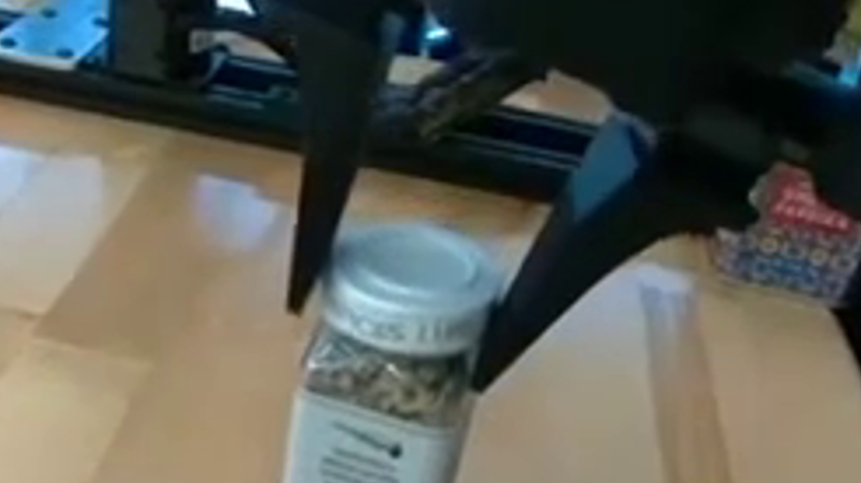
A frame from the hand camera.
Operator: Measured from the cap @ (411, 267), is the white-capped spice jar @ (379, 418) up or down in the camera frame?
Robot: Down.
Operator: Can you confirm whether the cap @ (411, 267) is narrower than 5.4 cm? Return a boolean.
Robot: True
